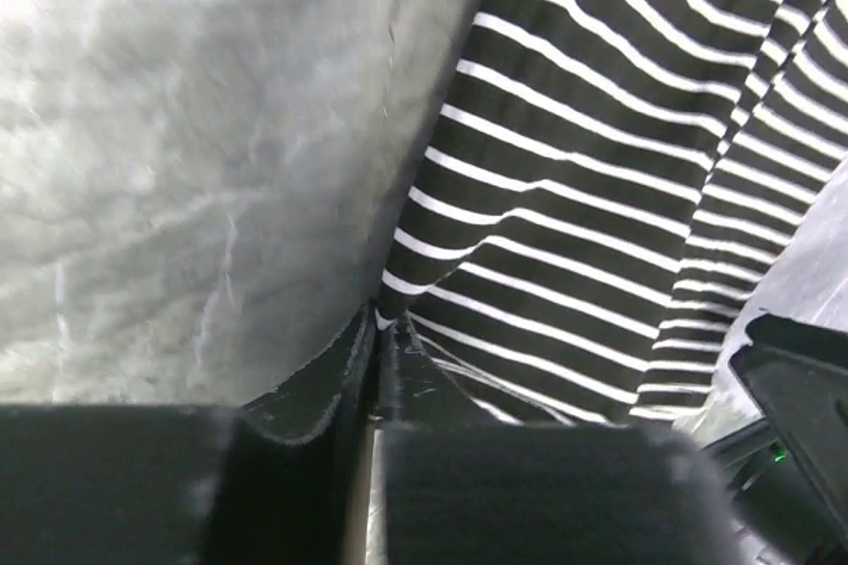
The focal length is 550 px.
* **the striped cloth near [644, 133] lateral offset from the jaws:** 7.4 cm right.
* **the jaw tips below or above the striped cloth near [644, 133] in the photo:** Below.
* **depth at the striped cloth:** 15.7 cm.
